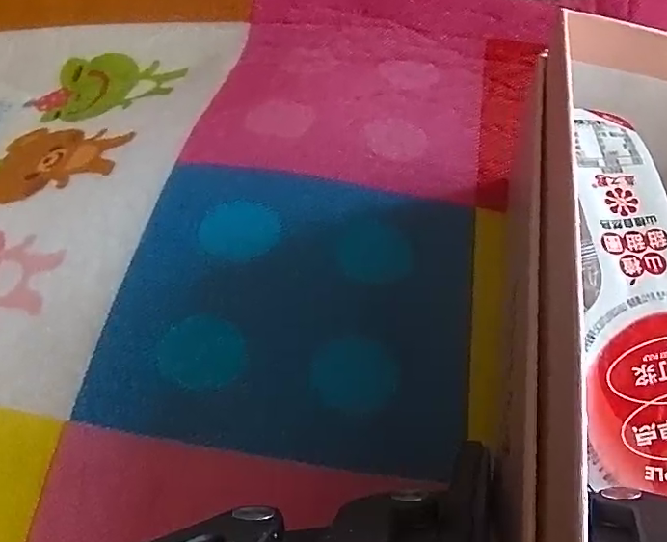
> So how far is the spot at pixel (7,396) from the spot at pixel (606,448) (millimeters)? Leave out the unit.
149
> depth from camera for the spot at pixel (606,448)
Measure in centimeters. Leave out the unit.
13.8
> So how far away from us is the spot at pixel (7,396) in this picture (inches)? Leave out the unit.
6.9
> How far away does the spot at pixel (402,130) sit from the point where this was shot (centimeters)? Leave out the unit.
24.6
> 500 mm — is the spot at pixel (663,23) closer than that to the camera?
yes
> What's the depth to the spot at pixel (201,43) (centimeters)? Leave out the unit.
29.2
